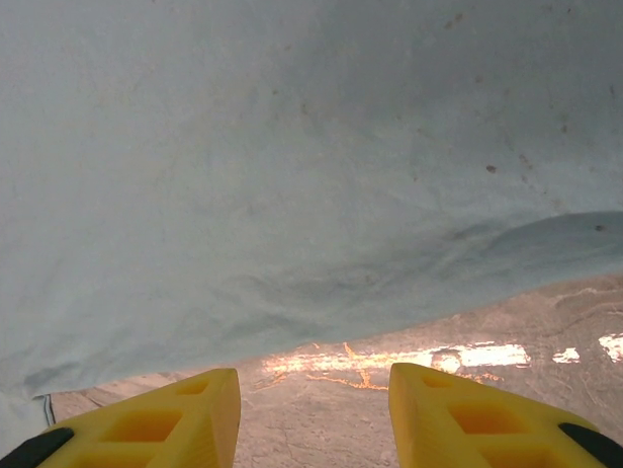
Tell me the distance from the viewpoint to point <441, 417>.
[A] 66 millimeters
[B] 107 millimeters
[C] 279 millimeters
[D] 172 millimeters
[A] 66 millimeters

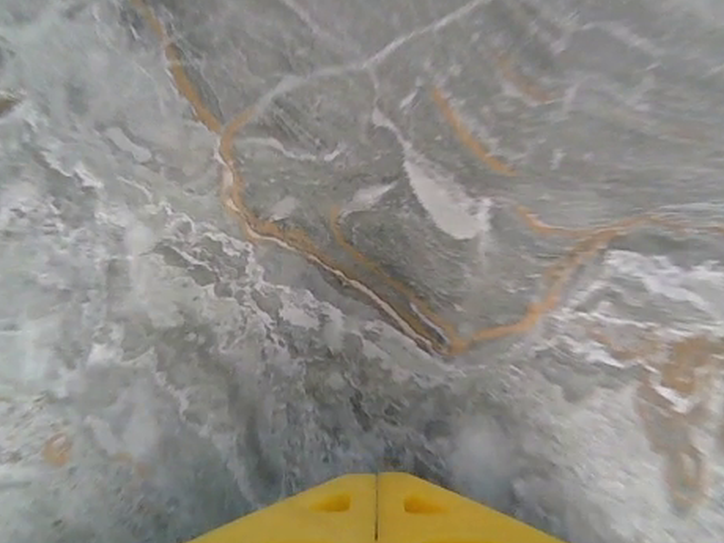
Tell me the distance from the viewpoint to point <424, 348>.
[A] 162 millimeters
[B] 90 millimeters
[A] 162 millimeters

